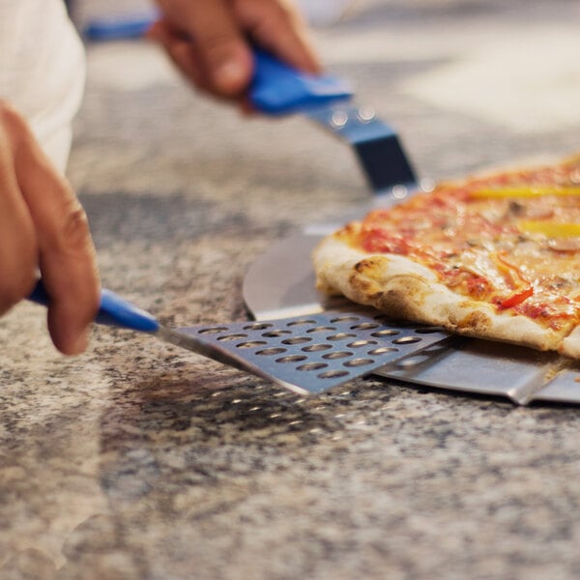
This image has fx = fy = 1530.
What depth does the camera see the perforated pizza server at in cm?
75.4

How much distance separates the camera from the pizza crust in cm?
79.3

